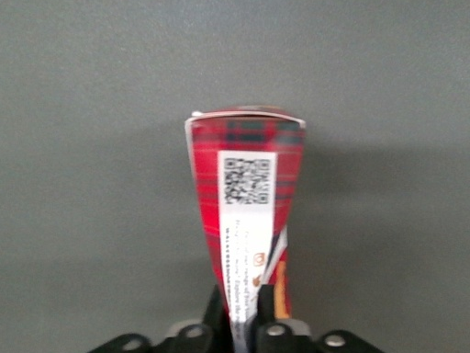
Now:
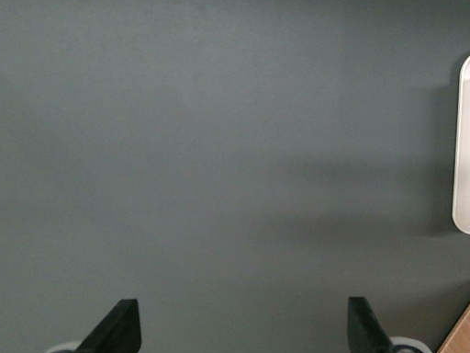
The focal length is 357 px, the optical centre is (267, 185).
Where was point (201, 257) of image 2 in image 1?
out of view
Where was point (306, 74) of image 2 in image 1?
[366, 31]
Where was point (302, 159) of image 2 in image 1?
[359, 223]
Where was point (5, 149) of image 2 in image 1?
out of view
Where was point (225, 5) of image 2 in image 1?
out of view
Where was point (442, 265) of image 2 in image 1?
out of view
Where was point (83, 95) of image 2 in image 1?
out of view
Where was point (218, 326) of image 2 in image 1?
out of view
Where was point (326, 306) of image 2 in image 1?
out of view
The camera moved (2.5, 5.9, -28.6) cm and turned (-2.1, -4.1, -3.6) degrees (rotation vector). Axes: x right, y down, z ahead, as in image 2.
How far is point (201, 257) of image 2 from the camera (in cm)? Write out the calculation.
In image 1: out of view, so can't triangulate
Estimated depth ≈ 56.6 cm
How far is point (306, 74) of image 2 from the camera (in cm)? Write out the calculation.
In image 1: (366, 31)
Lens distortion: small
Without the rotation = (366, 31) rotated by (2.1, 4.1, 3.6) degrees = (406, 19)
Disparity in x = 406 - 306 = 100 px
Pixels from centre = 406 - 267 = 139 px
Depth = (focal length × move right - pixels from centre × move ahead) / disparity = (357 × 2.5 - 139 × (-28.6)) / 100 = (892.5 - (-3975.4)) / 100 = 4867.9 / 100 = 48.7 cm
